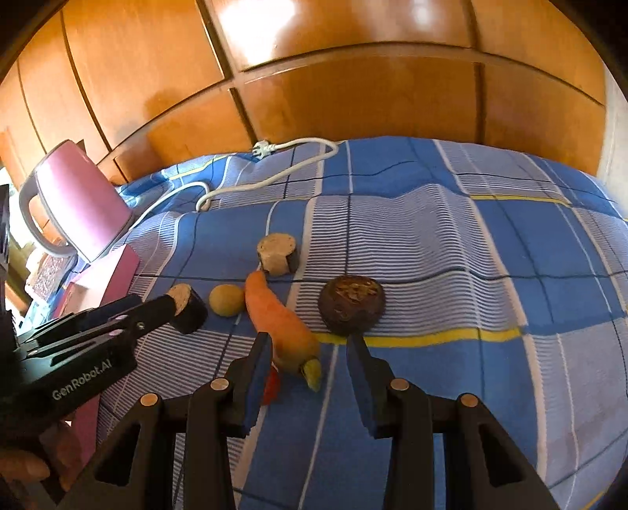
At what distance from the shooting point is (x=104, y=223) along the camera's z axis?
0.311 metres

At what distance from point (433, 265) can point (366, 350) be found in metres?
0.098

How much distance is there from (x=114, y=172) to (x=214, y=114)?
35.8 centimetres

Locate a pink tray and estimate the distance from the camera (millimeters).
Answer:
(117,270), 222 millimeters

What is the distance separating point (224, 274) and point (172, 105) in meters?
0.375

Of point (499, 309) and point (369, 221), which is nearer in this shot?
point (499, 309)

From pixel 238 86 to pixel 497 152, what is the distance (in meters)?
0.425

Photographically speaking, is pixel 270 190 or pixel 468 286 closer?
pixel 468 286

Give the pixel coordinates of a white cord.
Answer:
(274, 177)

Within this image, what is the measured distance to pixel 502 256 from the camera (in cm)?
15.2

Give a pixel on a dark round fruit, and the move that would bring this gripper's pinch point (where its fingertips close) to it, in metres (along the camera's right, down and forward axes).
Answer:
(351, 310), offset (0.024, -0.015, 0.011)

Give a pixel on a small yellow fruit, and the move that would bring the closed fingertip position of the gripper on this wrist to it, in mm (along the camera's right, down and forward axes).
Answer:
[225, 299], offset (-63, -17, 43)

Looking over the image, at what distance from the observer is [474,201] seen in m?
0.199

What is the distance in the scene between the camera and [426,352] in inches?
4.98

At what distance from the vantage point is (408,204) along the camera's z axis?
8.22 inches

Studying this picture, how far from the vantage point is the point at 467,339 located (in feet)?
0.396

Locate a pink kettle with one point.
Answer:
[80, 199]

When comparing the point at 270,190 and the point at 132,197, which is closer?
the point at 270,190

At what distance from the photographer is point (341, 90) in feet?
0.931

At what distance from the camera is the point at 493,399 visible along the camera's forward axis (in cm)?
9.3

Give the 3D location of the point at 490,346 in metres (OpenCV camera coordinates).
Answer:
(0.113, 0.045, 0.114)

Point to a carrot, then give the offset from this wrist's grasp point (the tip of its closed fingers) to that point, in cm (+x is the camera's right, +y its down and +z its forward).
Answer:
(281, 325), offset (-1.7, -0.6, 0.9)

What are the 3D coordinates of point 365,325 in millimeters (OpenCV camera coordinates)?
(34, 31, 139)
